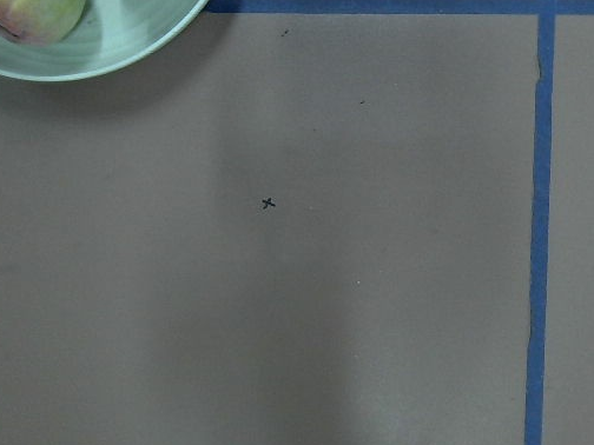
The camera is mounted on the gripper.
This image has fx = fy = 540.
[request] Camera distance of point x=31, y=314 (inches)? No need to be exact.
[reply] 14in
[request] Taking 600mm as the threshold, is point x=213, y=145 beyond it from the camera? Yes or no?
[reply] no
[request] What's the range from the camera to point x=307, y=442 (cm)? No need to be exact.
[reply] 34cm
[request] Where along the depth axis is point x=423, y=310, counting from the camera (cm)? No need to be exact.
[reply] 33cm
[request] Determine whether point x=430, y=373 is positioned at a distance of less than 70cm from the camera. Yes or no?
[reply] yes
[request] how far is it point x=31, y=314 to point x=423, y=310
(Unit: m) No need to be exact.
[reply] 0.25m
